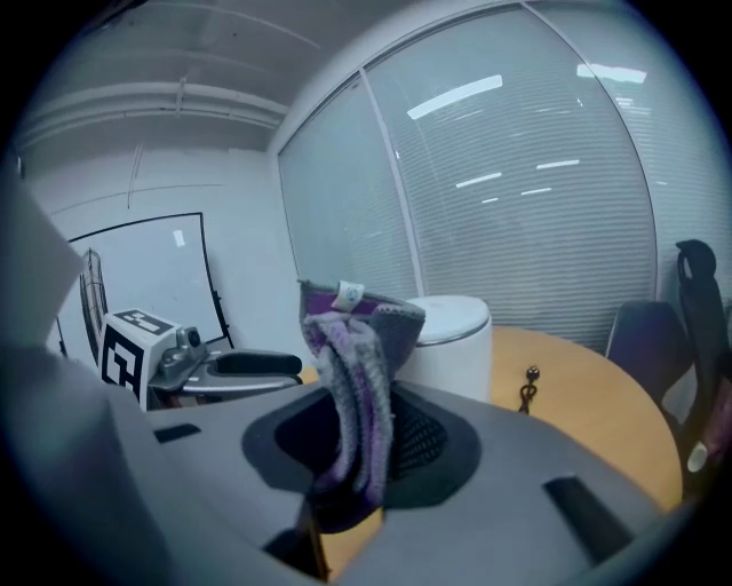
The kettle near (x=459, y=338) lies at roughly 12.2 centimeters from the camera.
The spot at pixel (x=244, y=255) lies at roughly 128.0 centimeters from the camera.
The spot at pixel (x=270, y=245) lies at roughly 141.4 centimeters from the camera.
